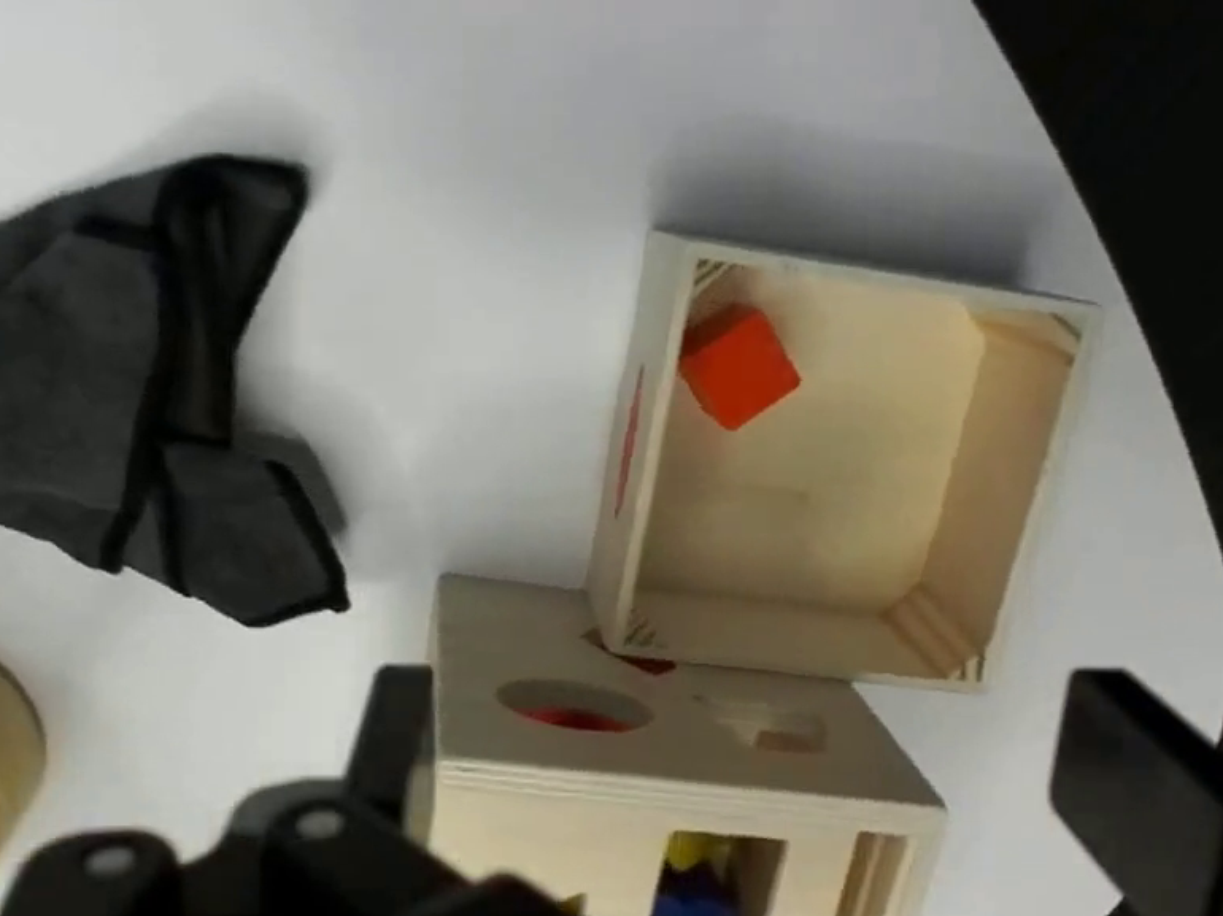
I want a half-size crop that excludes the part of the dark folded cloth at (23,367). Which half do I discard, right or left?
Left.
Suppose a robot must pull the box at (988,461), not push it, so it ends up further off-centre in the image. Which side of the box at (988,461) should the gripper hold, right or left?
Right.
